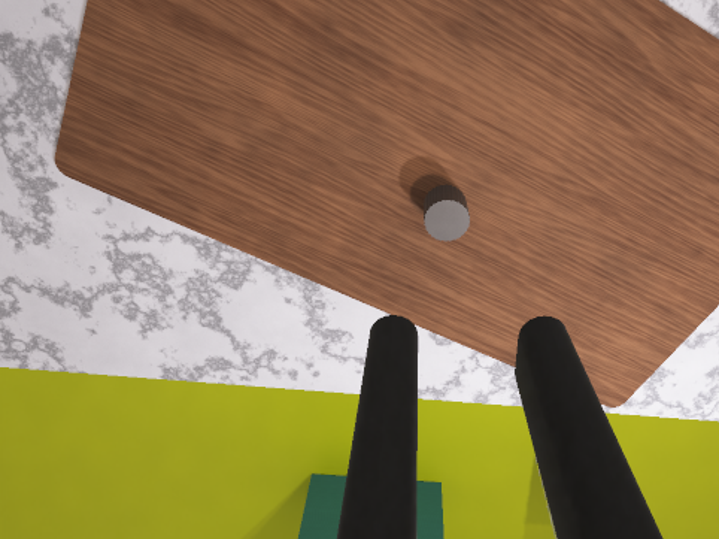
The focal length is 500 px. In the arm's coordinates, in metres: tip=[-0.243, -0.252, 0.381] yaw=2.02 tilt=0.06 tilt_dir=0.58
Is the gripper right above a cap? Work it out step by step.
Cap: pixel (446, 212)
Going straight down, the gripper lands at: (430, 83)
Offset right in the image ~ 0.013 m
Offset up in the image ~ -0.091 m
Image right, in the arm's axes = (cos(yaw), sin(yaw)) = (cos(2.02), sin(2.02)) = (-0.434, 0.901)
Image up, in the arm's axes = (-sin(yaw), cos(yaw)) = (-0.901, -0.434)
Move = offset right * image right + offset up * image up = 0.013 * (-0.434, 0.901) + (-0.091) * (-0.901, -0.434) = (0.076, 0.051) m
Target = tip + move = (-0.243, -0.252) + (0.076, 0.051) = (-0.167, -0.201) m
Length of the move = sqrt(0.076**2 + 0.051**2) = 0.092 m
Lined up (within 0.02 m)? 0.092 >= 0.02, so no
